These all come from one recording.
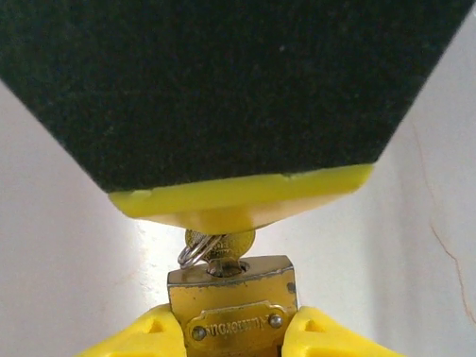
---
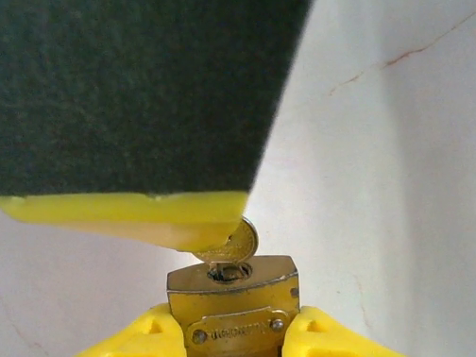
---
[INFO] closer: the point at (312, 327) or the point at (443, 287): the point at (312, 327)
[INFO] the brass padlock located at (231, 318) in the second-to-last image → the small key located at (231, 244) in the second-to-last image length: 16 mm
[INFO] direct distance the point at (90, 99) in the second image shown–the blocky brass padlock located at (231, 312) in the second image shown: 59 mm
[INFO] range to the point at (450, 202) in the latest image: 136 mm
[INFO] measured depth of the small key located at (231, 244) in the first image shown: 85 mm
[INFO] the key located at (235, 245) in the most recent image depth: 83 mm
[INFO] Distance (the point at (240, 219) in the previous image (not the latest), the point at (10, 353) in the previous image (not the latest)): 232 mm
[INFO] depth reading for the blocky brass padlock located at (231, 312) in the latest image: 80 mm
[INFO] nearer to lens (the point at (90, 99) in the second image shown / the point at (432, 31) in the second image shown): the point at (90, 99) in the second image shown
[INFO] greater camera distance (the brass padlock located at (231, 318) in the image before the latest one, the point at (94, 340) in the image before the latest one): the point at (94, 340) in the image before the latest one
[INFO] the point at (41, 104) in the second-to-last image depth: 39 mm
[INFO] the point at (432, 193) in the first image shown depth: 155 mm
